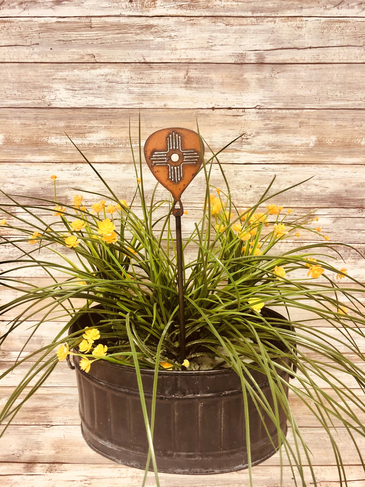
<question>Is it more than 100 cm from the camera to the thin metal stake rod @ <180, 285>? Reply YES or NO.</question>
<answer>NO.</answer>
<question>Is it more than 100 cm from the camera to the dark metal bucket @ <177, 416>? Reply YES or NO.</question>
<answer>NO.</answer>
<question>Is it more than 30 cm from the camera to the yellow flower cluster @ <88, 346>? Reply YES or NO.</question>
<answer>YES.</answer>
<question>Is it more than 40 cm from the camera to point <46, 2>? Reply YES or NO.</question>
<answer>YES.</answer>
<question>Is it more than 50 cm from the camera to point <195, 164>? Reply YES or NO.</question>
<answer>YES.</answer>
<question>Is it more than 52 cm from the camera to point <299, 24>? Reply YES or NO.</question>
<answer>YES.</answer>
